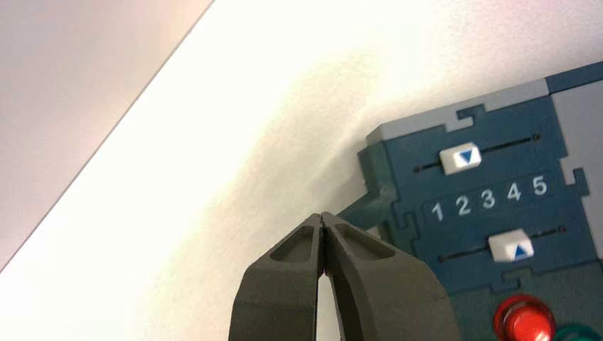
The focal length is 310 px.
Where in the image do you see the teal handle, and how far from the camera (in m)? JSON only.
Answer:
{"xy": [365, 206], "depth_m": 0.201}

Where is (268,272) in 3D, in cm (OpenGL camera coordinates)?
(-0.8, -2.7, -8.1)

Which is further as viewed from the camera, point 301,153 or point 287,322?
point 301,153

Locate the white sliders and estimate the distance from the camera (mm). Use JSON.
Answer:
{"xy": [461, 158], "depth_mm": 189}

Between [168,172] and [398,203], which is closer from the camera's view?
[398,203]

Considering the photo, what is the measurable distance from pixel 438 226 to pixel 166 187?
24.4 centimetres

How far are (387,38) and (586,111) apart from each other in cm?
15.8

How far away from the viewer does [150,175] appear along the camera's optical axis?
30.3 centimetres

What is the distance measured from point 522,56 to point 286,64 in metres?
0.208

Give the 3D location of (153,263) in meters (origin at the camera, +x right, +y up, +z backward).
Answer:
(-0.145, -0.091, -0.302)

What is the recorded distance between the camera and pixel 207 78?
29.7cm

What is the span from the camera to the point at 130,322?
1.002ft

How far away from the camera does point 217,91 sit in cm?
29.6

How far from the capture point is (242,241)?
0.292 m

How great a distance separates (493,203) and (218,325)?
258 millimetres

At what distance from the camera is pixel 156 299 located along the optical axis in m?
0.302

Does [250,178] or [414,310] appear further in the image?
[250,178]

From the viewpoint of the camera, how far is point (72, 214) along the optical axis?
31.2cm

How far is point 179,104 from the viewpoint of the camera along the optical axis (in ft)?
0.982
